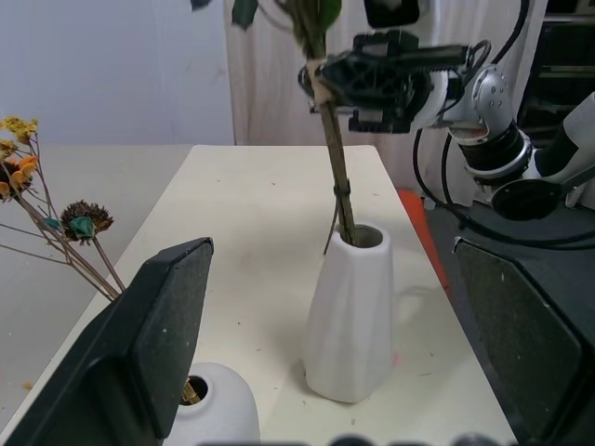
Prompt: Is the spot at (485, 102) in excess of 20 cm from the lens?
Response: yes

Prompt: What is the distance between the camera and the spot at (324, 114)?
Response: 20.8 cm

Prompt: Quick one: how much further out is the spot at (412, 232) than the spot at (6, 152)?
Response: 30.9 cm

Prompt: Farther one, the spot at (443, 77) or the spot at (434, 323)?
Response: the spot at (434, 323)

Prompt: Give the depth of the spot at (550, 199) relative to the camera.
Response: 37.0 cm

